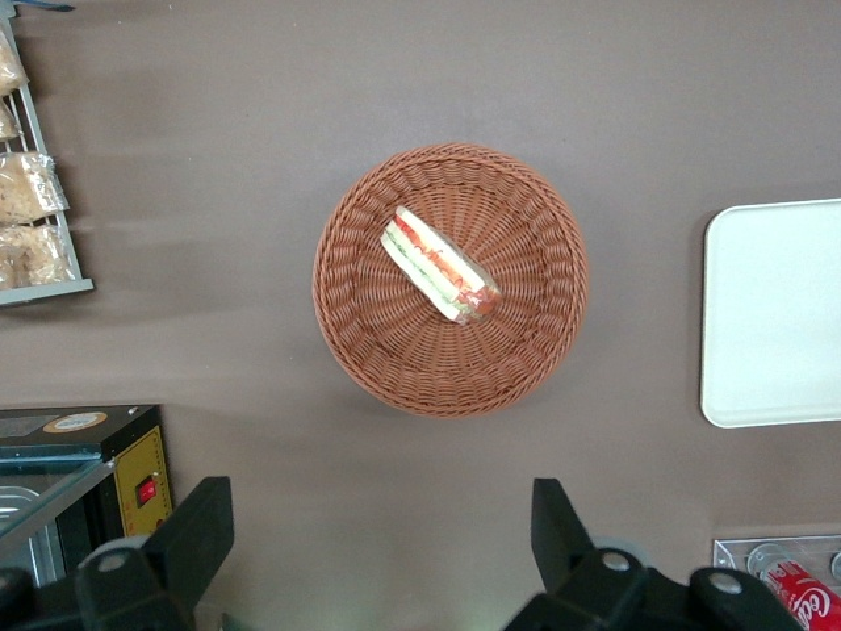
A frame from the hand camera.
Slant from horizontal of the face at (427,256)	42 deg
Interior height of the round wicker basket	1.8 in
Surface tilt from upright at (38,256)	73 deg
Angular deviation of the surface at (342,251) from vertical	31 deg
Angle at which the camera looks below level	80 deg
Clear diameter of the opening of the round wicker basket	10.8 in
